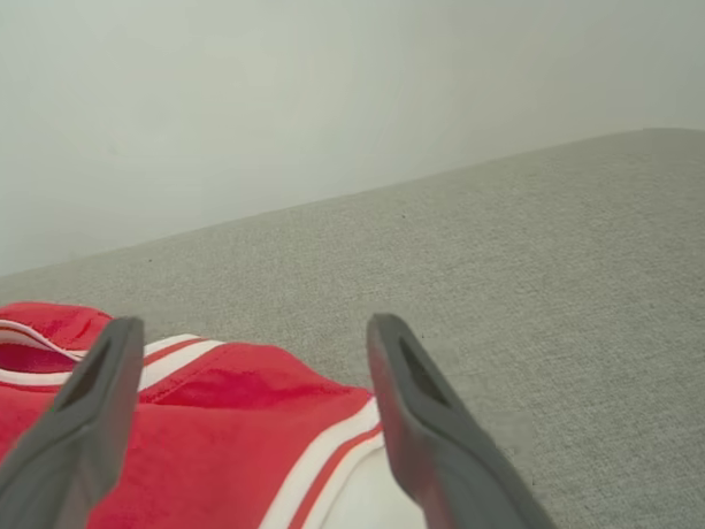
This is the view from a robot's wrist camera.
Input: For this image, determine the depth of the point at (229,480). (Unit: inches)
Output: 6.8 inches
Input: Which is nearer to us in this shot, the point at (457,48) or the point at (433,444)?
Output: the point at (433,444)
Input: Distance of the point at (468,191) from the lens? (Unit: inches)
Output: 15.5 inches
Input: Give me the direct distance from the point at (457,48) to the point at (433,444). (Unit: inches)
Output: 20.3 inches
Input: Which is more close to camera, the point at (78,108) or the point at (251,498)?
Output: the point at (251,498)
Input: How far from the camera would you say the point at (397,435) is? (Unit: inches)
Output: 3.5 inches
